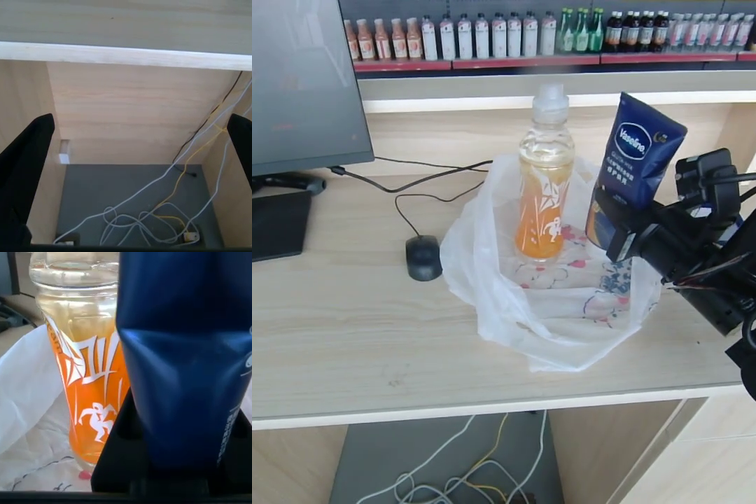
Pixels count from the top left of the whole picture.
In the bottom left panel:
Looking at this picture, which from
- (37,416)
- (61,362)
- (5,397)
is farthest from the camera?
(37,416)

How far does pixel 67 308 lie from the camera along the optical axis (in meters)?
0.138

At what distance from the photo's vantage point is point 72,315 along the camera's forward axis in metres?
0.139

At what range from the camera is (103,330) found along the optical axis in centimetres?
14.5

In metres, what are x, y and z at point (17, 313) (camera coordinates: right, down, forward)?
(-0.249, -0.150, 0.574)

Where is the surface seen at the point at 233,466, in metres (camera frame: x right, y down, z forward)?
(0.032, 0.027, 0.066)

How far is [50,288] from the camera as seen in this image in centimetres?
13.7

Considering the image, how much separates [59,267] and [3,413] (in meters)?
0.140

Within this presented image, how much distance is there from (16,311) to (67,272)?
1.683ft

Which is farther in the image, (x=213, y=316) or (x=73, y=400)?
(x=73, y=400)

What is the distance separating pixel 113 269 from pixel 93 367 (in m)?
0.062

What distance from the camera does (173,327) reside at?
0.143ft

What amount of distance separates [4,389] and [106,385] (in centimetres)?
9.6

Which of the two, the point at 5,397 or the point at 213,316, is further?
the point at 5,397

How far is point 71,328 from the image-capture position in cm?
14.4

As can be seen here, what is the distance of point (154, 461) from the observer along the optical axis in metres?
0.069

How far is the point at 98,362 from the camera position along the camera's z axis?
157 millimetres

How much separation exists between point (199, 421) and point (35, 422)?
0.763 ft

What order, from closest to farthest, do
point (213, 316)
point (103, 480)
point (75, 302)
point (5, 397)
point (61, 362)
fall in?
1. point (213, 316)
2. point (103, 480)
3. point (75, 302)
4. point (61, 362)
5. point (5, 397)

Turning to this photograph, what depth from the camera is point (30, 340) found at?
0.719 ft

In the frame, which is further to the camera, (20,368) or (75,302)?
(20,368)

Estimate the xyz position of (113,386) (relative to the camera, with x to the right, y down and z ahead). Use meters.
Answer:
(-0.008, 0.007, 0.173)

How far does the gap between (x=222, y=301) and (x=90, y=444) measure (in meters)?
0.179
